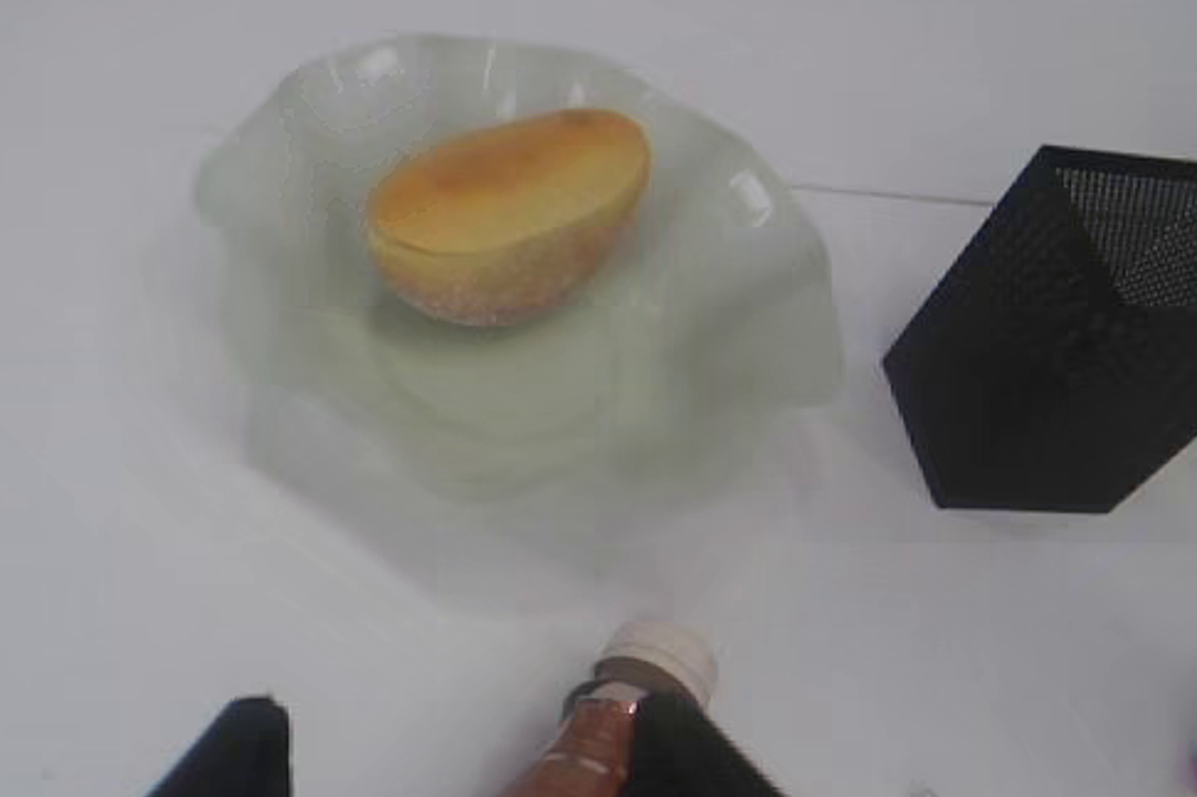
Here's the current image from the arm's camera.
I'm curious how wide the bread is. In centimetres, please. Digits only. Answer: 6.5
Guess how far the bread is from the lens. In centimetres, please. Digits only. Answer: 39.7
